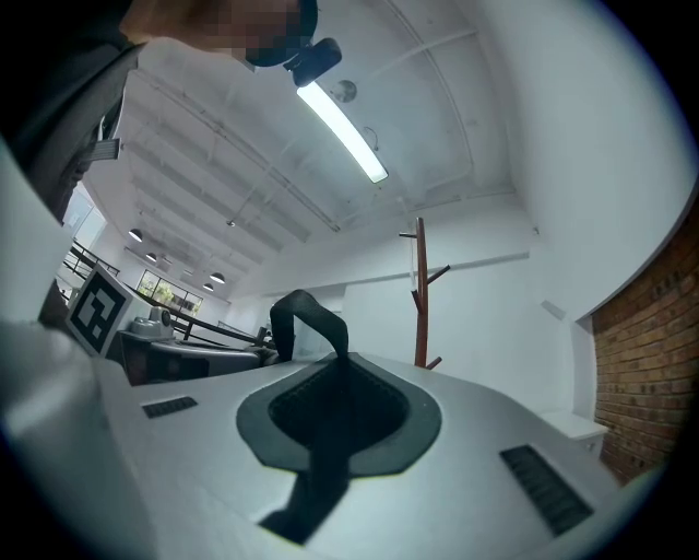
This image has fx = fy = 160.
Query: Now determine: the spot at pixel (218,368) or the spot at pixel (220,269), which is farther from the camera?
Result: The spot at pixel (220,269).
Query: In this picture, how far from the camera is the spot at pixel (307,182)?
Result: About 8.2 feet.
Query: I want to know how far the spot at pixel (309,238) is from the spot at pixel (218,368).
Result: About 13.2 feet.
